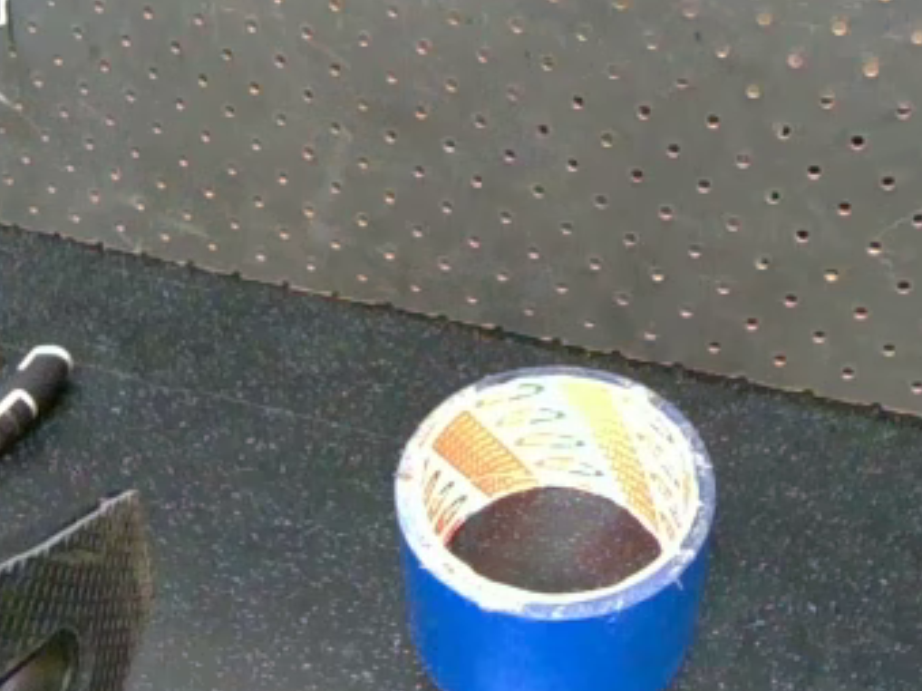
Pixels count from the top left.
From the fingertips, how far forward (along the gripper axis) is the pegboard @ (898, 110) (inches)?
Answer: 8.8 inches
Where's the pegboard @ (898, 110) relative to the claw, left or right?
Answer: Right
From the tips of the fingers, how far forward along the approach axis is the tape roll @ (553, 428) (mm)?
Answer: 137 millimetres
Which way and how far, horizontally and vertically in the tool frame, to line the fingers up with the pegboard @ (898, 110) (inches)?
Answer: Right: 4.5 inches, down: 1.5 inches
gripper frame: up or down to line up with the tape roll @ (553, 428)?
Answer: Down
